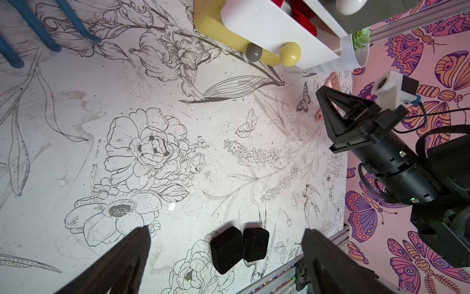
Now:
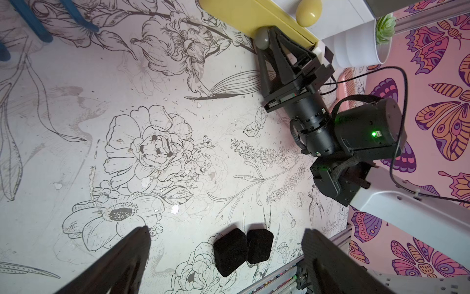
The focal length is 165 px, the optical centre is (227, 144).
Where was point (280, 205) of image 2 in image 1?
[275, 204]
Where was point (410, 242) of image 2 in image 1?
[406, 239]
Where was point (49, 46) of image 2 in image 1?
[57, 56]
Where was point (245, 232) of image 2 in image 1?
[241, 230]
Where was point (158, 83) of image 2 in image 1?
[155, 88]
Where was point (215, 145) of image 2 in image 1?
[209, 145]
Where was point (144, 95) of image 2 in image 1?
[141, 99]
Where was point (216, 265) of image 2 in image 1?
[213, 263]
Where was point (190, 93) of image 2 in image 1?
[184, 97]
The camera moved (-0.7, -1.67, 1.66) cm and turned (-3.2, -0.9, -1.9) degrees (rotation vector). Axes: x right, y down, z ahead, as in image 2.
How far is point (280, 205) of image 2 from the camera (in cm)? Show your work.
Same point in image 1: (275, 204)
Lens distortion: small
Without the rotation = (275, 204) rotated by (3.2, 0.9, 1.9) degrees = (275, 196)
Parallax in y = 196 - 205 = -9 px, too small to triangulate
Depth by eye ≈ 38.0 cm
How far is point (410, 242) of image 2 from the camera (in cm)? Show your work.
Same point in image 1: (406, 239)
Lens distortion: small, but non-square pixels can throw off triangulation
Depth by eye ≈ 55.4 cm
